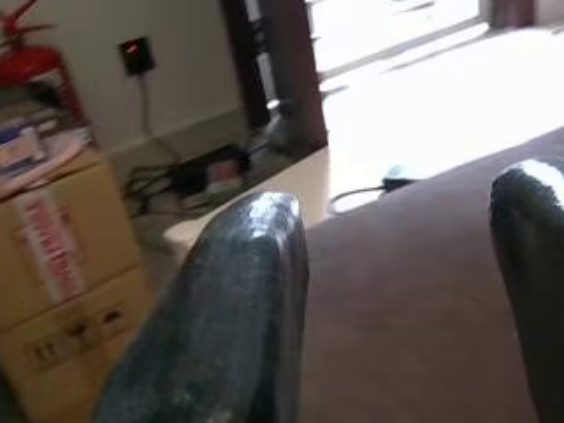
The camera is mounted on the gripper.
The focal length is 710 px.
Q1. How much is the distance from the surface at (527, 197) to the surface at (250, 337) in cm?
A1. 4.2 centimeters

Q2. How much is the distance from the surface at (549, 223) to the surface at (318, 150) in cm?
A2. 102.3 centimeters

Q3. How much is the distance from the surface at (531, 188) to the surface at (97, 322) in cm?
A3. 105.9 centimeters

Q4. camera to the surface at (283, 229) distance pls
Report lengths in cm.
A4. 8.5 centimeters

